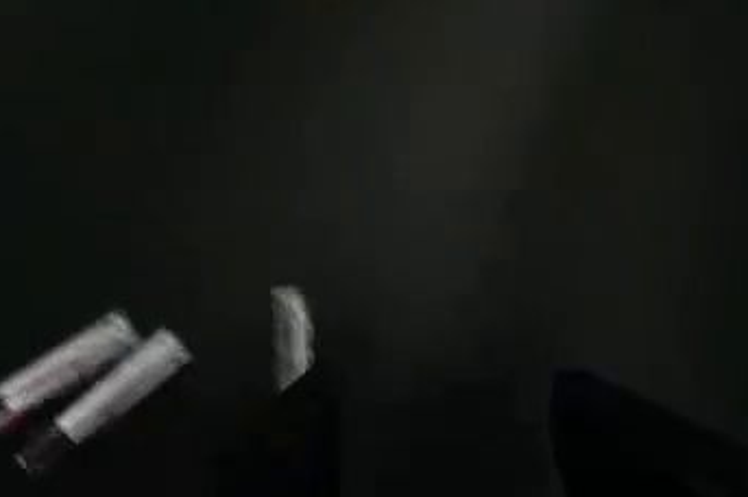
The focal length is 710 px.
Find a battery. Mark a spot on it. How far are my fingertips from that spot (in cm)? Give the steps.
Where the fingertips would meet: at (445, 396), depth: about 11.0 cm
Battery: at (149, 367), depth: about 16.9 cm
Ahead = object depth - fingertip depth = 16.9 - 11.0 = 5.9 cm
Right of the fingertips: about -6.6 cm
Down from the fingertips: about 0.3 cm
Straight-line distance = sqrt(ahead^2 + right^2 + down^2) = sqrt(5.9^2 + (-6.6)^2 + 0.3^2) = 8.9 cm
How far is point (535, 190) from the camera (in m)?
0.185
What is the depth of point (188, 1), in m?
0.183
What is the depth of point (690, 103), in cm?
19.3
